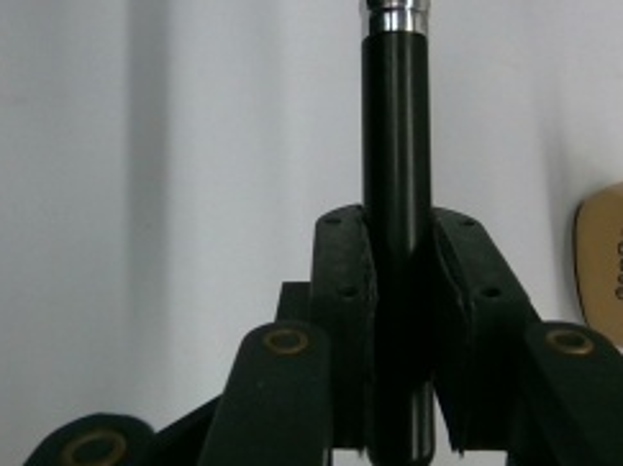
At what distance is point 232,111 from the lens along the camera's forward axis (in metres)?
0.199

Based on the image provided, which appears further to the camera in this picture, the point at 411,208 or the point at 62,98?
the point at 62,98

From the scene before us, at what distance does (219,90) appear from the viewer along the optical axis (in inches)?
7.79

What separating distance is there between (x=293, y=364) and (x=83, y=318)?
12.7 cm

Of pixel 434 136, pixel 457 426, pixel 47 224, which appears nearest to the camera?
pixel 457 426

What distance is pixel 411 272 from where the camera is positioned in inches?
3.33

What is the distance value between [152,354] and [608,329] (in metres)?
0.200

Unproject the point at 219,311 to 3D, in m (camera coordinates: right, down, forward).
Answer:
(-0.030, 0.026, 0.189)

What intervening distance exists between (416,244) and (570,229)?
0.214m

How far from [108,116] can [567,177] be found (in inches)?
8.37

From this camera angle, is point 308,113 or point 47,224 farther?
point 308,113

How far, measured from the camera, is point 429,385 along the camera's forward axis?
85 millimetres

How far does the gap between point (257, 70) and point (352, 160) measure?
0.161 feet

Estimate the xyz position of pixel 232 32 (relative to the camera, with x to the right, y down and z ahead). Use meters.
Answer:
(-0.028, -0.073, 0.202)

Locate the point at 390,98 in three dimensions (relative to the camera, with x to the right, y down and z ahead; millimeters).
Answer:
(12, -20, 82)

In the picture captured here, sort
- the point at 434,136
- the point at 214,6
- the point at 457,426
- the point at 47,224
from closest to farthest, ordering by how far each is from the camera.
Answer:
1. the point at 457,426
2. the point at 47,224
3. the point at 214,6
4. the point at 434,136

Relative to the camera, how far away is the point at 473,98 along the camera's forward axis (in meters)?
0.249

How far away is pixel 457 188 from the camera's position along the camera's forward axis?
0.239 m

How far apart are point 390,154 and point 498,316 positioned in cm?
2.8

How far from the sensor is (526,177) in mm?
258

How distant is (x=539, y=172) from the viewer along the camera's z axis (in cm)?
26.2

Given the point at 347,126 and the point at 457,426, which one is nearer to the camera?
the point at 457,426

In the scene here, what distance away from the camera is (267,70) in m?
0.207
